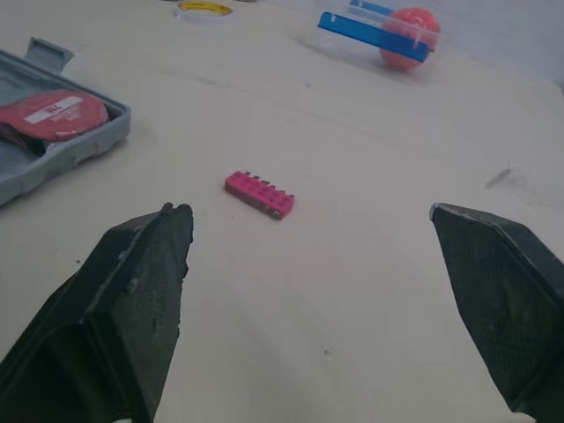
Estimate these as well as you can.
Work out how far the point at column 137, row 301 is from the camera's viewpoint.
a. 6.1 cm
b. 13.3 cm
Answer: a. 6.1 cm
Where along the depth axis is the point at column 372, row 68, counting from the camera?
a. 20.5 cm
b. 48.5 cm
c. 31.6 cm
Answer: b. 48.5 cm
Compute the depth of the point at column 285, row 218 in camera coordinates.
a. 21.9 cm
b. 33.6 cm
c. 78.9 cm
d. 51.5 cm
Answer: a. 21.9 cm
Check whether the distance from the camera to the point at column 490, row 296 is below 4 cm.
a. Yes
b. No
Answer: b. No
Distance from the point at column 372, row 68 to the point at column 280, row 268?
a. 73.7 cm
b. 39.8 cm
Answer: b. 39.8 cm
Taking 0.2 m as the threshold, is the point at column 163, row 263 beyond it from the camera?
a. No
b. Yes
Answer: a. No
